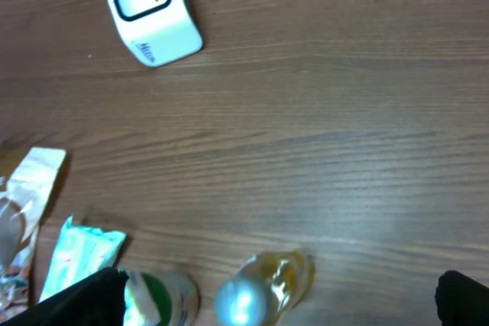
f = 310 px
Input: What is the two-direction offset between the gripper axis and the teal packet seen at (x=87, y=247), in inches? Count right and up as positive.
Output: [-8.9, -5.9]
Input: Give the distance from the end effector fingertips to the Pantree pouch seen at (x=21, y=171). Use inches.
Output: 17.2
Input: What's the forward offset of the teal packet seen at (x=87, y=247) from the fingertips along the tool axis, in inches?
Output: 8.1
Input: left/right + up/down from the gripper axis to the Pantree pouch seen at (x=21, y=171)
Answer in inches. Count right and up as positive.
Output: [-13.0, -3.4]
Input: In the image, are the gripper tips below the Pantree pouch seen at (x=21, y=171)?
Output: yes
